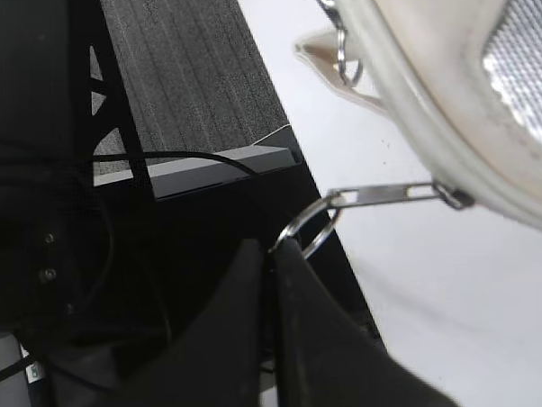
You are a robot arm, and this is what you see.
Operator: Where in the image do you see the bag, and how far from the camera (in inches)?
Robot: (425, 58), 4.1 inches
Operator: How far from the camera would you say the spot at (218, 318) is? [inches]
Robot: About 3.3 inches
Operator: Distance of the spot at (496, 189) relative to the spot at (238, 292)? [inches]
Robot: About 2.3 inches
